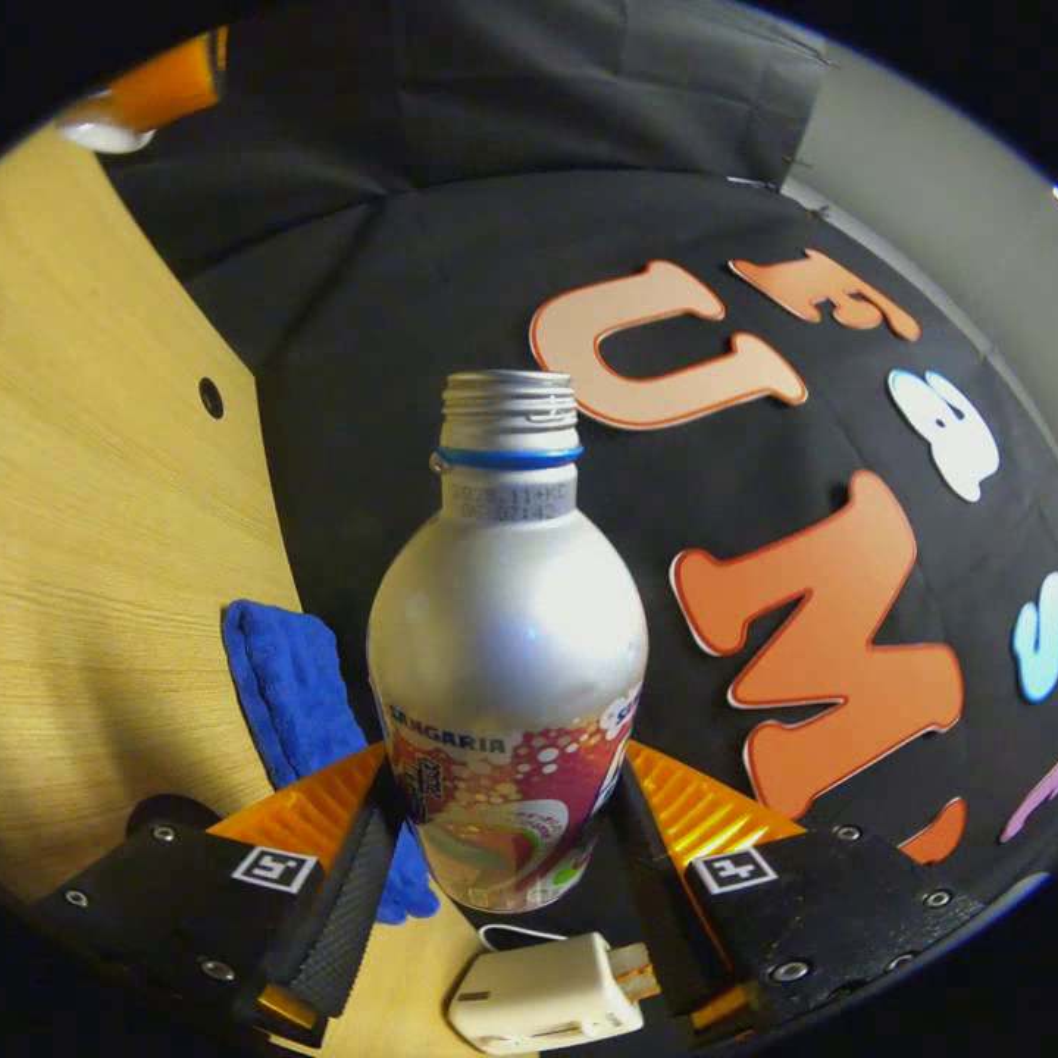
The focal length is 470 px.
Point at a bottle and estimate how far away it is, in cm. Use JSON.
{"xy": [507, 632], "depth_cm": 8.2}
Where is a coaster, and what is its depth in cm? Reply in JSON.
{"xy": [168, 813], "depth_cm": 15.3}
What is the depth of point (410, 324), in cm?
49.8
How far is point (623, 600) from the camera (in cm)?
9.3
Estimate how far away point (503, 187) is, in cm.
56.4
